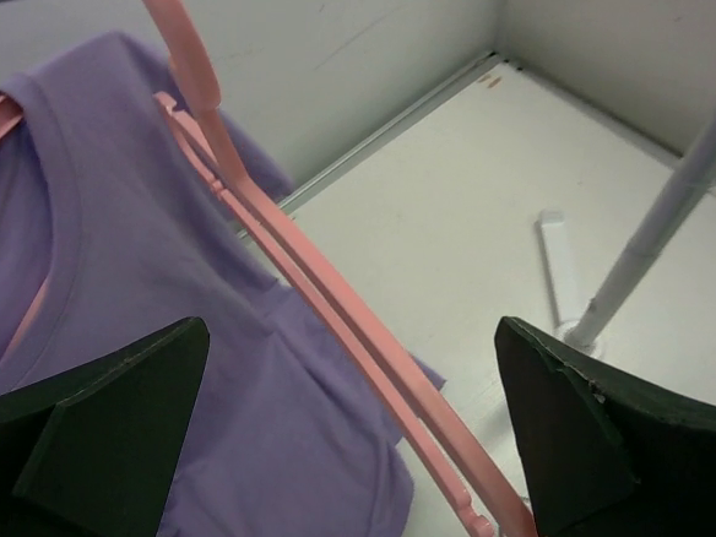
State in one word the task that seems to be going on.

hanging

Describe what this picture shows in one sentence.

Two dark gripper fingers are at the bottom edge near a pink plastic hanger with a purple garment on it, with a pale surface and a light-coloured pole behind.

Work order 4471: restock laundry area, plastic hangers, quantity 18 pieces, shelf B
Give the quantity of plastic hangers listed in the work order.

18 pieces

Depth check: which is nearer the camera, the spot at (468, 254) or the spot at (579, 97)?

spot at (468, 254)

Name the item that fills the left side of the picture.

a purple garment

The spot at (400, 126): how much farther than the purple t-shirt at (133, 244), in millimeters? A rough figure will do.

395

